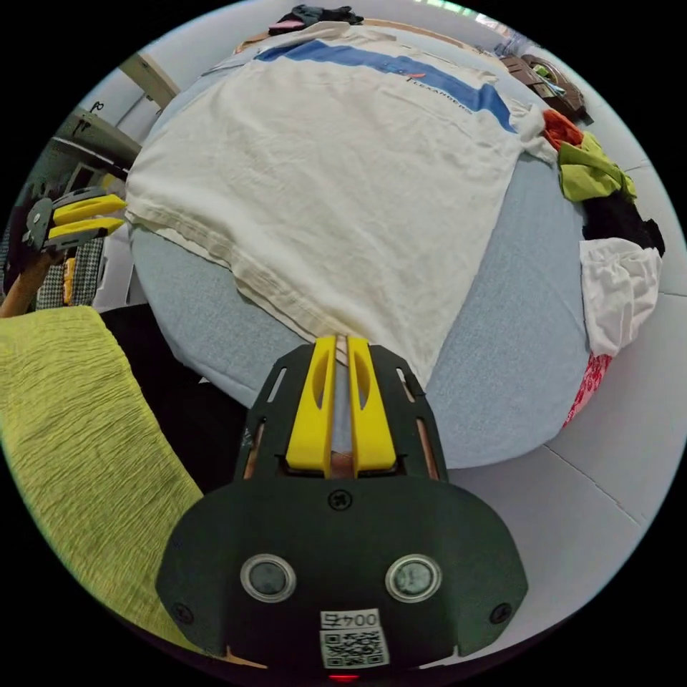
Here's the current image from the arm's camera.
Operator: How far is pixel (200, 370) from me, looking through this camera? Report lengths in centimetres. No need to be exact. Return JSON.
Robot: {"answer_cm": 31}
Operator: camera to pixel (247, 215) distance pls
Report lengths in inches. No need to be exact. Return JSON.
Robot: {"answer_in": 10}
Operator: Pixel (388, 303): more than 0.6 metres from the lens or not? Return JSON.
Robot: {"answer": false}
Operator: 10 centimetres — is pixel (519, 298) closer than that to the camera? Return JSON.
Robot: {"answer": false}
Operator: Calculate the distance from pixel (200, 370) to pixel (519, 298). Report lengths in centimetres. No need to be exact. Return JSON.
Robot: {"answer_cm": 62}
